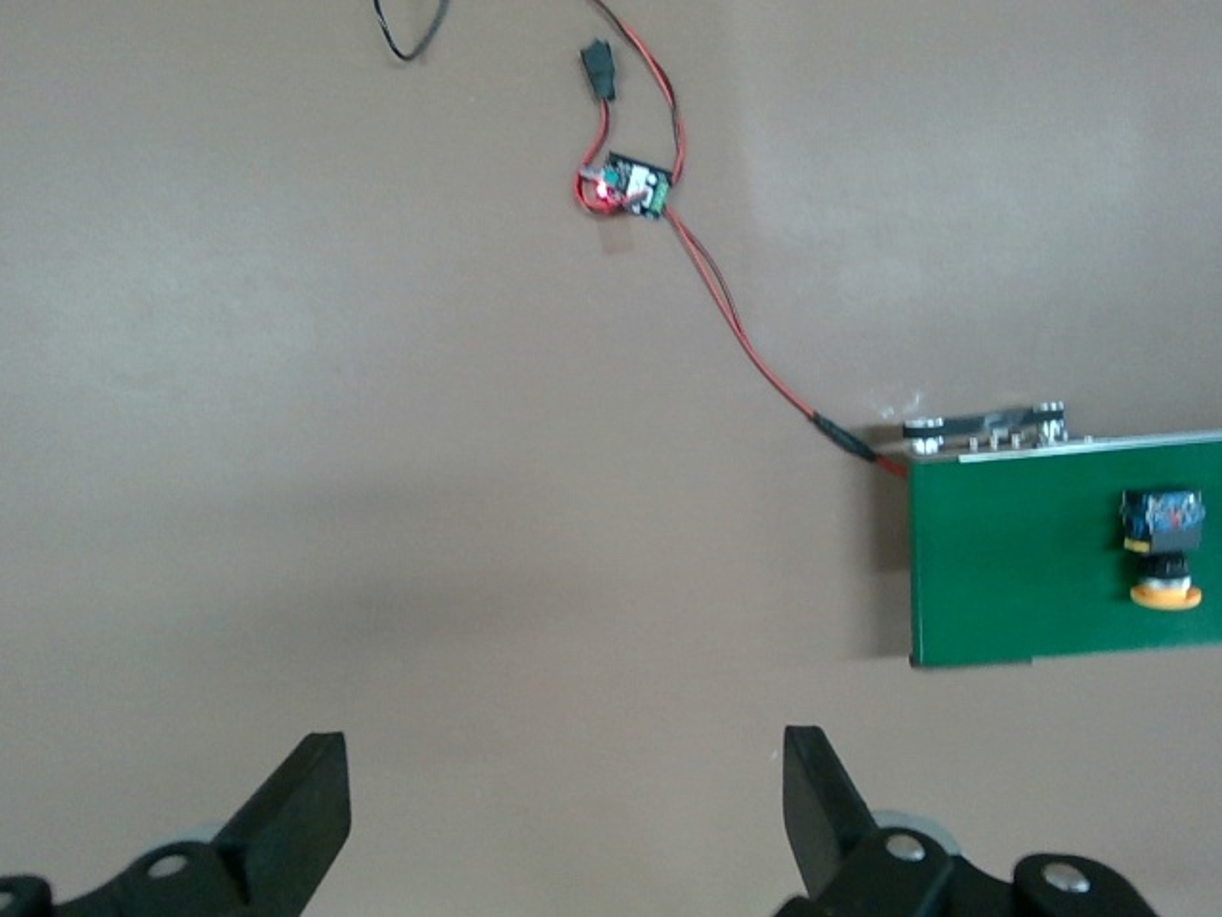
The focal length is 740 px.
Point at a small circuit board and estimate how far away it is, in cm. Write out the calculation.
Pixel: (638, 182)
Edge pixels: (602, 175), (665, 197)
Size in the image = √((665 - 602)² + (197 - 175)²) = 67 px
True size ≈ 4.8 cm
Depth = focal length × true size / size in the image = 740 × 4.8 / 67 = 53.0 cm
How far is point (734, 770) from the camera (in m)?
0.616
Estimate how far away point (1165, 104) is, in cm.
52.4
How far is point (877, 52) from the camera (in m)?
0.523
